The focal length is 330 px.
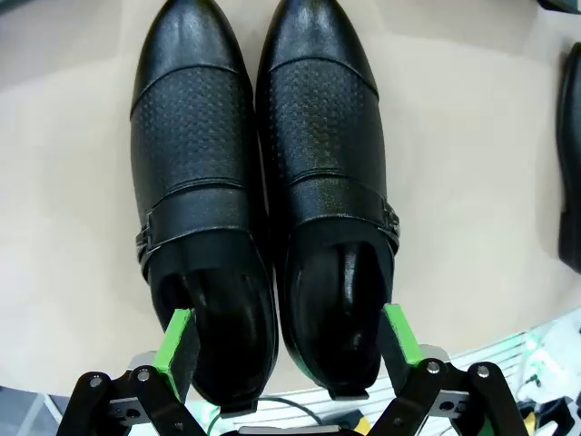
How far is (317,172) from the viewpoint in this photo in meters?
0.17

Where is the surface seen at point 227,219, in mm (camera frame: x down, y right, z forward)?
(-2, -29, 150)

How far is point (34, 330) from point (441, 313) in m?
0.41

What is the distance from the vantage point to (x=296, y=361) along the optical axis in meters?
0.20

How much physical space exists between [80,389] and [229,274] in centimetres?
8.4

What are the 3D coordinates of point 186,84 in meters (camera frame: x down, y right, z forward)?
(-0.079, -0.058, 0.169)

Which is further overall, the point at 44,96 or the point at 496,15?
the point at 496,15

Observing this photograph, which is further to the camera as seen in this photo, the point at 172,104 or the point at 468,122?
the point at 468,122

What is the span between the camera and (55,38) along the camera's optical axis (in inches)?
7.18

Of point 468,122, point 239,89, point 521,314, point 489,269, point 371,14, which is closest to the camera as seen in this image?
point 239,89

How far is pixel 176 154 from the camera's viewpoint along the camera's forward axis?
162 millimetres

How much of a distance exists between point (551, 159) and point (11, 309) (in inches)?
22.95

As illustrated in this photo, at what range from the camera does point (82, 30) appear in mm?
186

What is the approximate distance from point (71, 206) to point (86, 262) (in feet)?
0.16

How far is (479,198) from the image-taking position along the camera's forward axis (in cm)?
27.0

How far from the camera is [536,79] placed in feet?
0.81

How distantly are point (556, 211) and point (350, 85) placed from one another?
0.30 metres

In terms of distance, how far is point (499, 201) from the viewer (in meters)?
0.27

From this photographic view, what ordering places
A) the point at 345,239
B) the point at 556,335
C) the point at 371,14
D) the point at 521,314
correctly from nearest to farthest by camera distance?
the point at 345,239, the point at 371,14, the point at 521,314, the point at 556,335

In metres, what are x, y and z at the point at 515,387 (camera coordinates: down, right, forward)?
(0.368, 0.505, 0.546)

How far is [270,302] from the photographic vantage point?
0.16 m

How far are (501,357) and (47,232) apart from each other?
74.6cm

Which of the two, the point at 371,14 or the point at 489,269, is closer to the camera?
the point at 371,14
